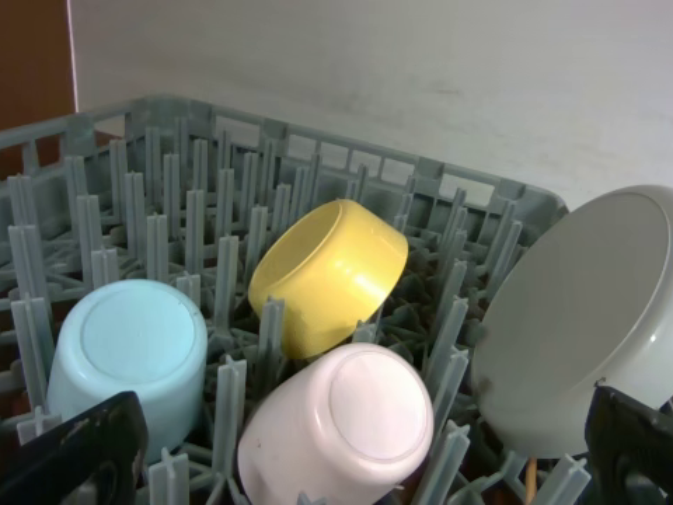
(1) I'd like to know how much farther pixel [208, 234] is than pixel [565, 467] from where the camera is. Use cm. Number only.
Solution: 25.2
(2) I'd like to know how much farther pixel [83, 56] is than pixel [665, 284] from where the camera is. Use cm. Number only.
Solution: 46.4
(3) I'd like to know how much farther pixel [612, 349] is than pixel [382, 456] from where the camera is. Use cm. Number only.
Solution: 3.4
